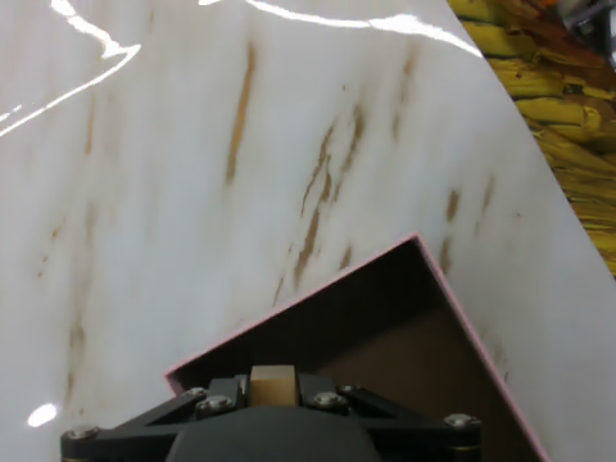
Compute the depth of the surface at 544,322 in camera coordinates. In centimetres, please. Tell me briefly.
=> In this image, the depth of the surface at 544,322 is roughly 34.6 cm.
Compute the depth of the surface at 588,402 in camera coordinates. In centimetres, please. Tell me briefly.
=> In this image, the depth of the surface at 588,402 is roughly 34.3 cm.
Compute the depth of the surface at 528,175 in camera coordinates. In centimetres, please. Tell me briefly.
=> In this image, the depth of the surface at 528,175 is roughly 35.0 cm.
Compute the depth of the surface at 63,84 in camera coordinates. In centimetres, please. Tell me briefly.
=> In this image, the depth of the surface at 63,84 is roughly 36.5 cm.
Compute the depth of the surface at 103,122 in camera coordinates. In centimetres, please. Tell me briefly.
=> In this image, the depth of the surface at 103,122 is roughly 36.3 cm.
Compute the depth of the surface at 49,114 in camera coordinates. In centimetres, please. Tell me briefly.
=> In this image, the depth of the surface at 49,114 is roughly 36.5 cm.
